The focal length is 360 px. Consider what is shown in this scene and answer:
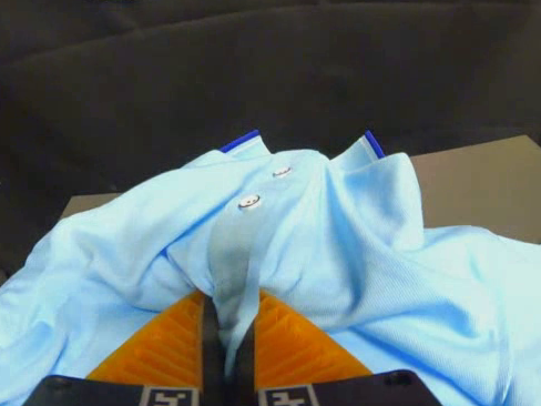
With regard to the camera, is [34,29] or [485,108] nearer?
[34,29]

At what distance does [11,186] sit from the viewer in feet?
2.219

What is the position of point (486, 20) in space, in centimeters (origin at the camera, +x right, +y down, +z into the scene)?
(48.2, -40.5, 55.9)

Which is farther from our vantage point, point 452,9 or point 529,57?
point 529,57

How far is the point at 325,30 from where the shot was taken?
0.544 metres

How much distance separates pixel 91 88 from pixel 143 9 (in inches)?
7.51

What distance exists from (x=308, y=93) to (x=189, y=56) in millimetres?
235

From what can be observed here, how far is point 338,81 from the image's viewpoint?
0.623 m

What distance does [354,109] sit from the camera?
26.55 inches

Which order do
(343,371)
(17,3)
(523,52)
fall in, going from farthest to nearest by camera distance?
(523,52) > (17,3) > (343,371)

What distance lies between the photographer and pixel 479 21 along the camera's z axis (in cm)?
56.1

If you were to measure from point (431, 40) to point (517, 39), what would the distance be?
0.273 m

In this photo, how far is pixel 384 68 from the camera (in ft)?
2.022

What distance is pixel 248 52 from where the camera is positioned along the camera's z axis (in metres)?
0.553

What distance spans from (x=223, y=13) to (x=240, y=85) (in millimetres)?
152

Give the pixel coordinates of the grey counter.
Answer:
[500,183]

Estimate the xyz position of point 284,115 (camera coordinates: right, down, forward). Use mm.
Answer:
(28, -187, 658)

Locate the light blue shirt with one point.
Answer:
[356, 261]

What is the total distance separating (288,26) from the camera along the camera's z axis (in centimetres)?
52.9
